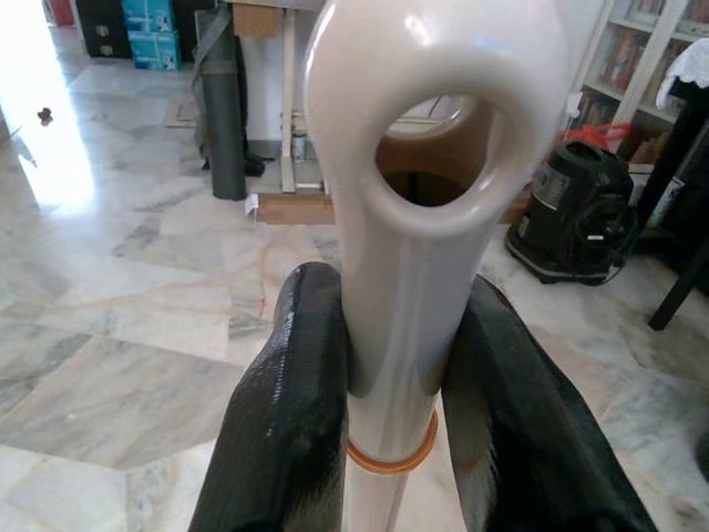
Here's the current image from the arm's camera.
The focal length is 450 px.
The point at x=462, y=338 sits 8 cm from the camera.
The point at x=50, y=351 sits 104 cm from the camera.
The point at x=227, y=354 sits 109 cm from the camera.
The point at x=501, y=70 sits 6 cm from the camera.
The point at x=430, y=255 sits 6 cm from the camera.
The point at x=183, y=306 sits 121 cm from the camera.
The real-world distance between the point at x=501, y=70 and the point at x=50, y=351 is approximately 125 cm.
By my estimate, the point at x=670, y=105 is 140 cm from the camera.
